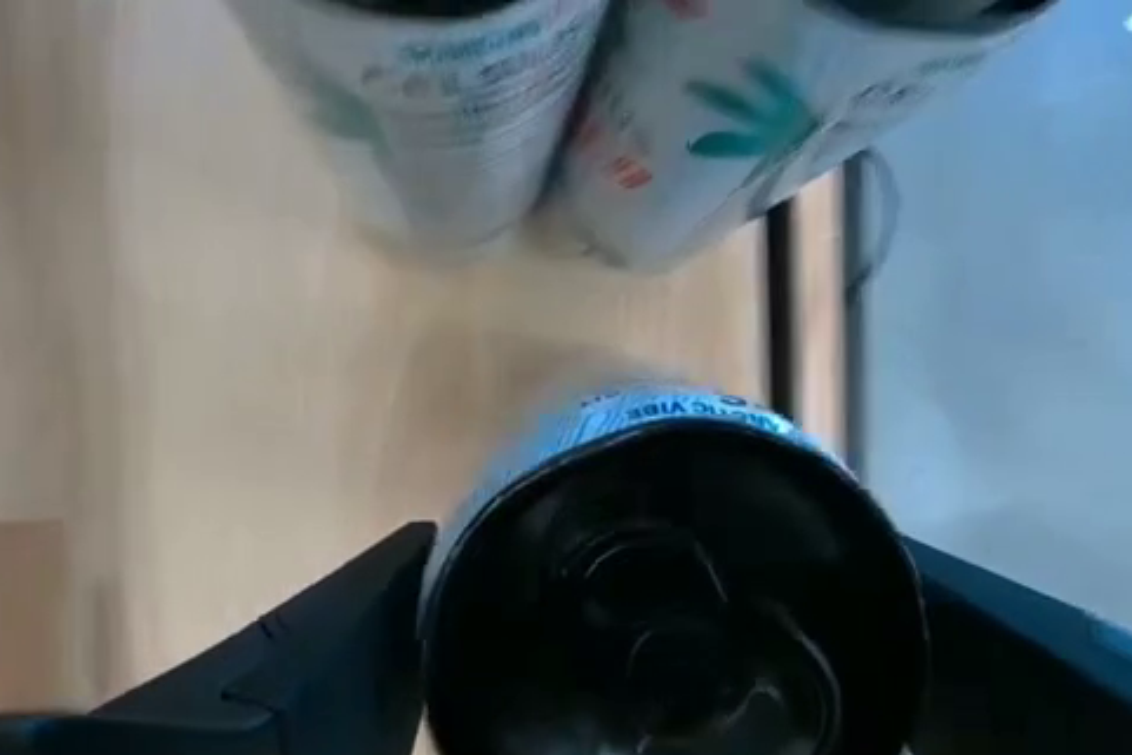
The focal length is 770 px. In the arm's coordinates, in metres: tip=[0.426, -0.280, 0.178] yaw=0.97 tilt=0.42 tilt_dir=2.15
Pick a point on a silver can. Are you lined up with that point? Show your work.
Silver can: pixel (438, 95)
Spot straight below the gripper: (667, 553)
Error right in the image ~ -0.032 m
Error up in the image ~ 0.063 m
Image right, in the arm's axes = (cos(yaw), sin(yaw)) = (cos(0.97), sin(0.97)) = (0.565, 0.825)
Image up, in the arm's axes = (-sin(yaw), cos(yaw)) = (-0.825, 0.565)
Move = error right * image right + error up * image up = -0.032 * (0.565, 0.825) + 0.063 * (-0.825, 0.565) = (-0.070, 0.009) m
Target = tip + move = (0.426, -0.280) + (-0.070, 0.009) = (0.356, -0.271) m
Distance to move = sqrt((-0.070)**2 + 0.009**2) = 0.071 m
Lined up (within 0.02 m)? 0.071 >= 0.02, so no
